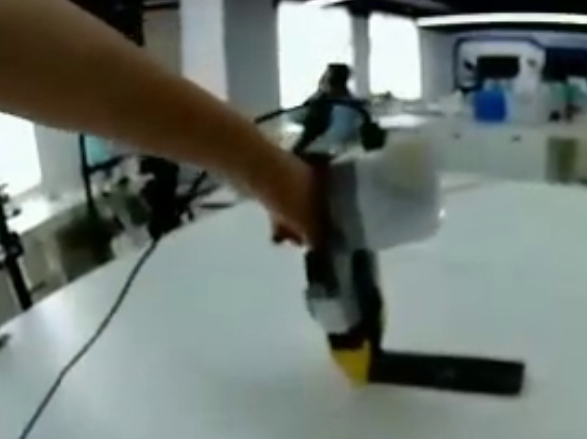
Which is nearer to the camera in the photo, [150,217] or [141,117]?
[141,117]

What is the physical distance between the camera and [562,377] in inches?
12.53

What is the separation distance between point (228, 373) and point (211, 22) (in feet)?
14.738

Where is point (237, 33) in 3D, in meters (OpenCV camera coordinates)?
(-0.673, -1.864, 4.330)

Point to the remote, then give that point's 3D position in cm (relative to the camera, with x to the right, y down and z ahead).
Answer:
(442, 375), at (12.1, 12.8, 34.6)

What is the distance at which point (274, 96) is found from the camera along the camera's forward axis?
4757mm

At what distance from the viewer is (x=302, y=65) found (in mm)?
5340

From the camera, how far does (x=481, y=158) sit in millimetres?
2782

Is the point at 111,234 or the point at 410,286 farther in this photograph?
the point at 111,234

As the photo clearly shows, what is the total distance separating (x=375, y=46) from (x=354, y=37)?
308mm

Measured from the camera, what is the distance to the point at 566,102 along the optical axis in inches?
160.59

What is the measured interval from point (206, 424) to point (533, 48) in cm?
609.5

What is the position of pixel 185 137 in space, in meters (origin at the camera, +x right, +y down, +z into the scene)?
(-0.072, -0.055, 0.292)

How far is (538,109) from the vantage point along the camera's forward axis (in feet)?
10.296

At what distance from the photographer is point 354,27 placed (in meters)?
5.755

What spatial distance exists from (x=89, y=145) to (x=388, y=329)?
1.887 meters

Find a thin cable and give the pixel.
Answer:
[72,362]

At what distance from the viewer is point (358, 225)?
29.9 cm

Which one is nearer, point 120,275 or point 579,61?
point 120,275
